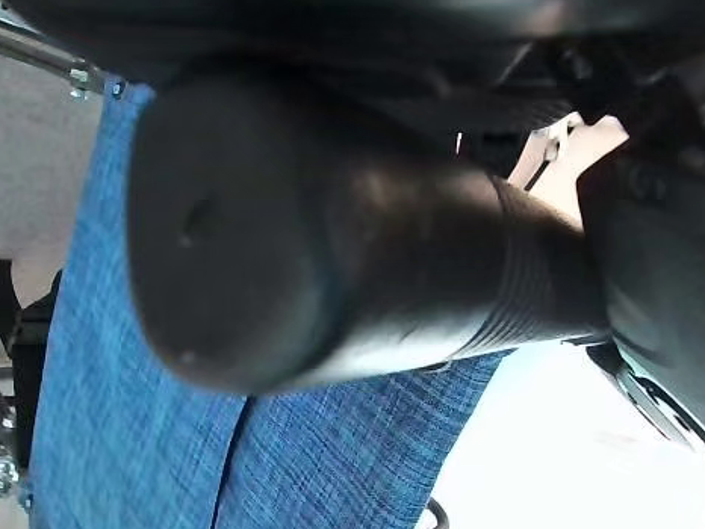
Point [546, 253] and point [599, 328] differ in depth, and the closer of them is point [546, 253].
Along the camera's viewing axis, point [365, 111] is 5 centimetres out.
The camera's distance to point [295, 2] comes out to 5 centimetres.
Between point [201, 216] and point [492, 345], the distance is 6 centimetres.
Straight-line distance, point [478, 182] to point [546, 253]: 2 centimetres.
The depth of point [201, 216] is 5 centimetres.
The camera's distance to point [492, 345] comes out to 8 centimetres.
